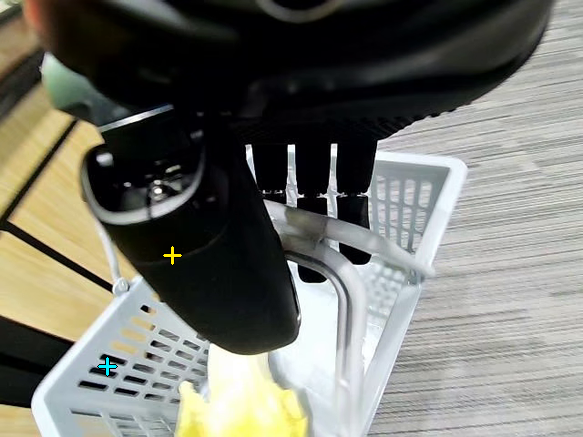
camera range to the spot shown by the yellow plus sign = 6.1 cm
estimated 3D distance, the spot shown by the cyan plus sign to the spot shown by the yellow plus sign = 32.3 cm
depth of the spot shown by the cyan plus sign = 29.5 cm
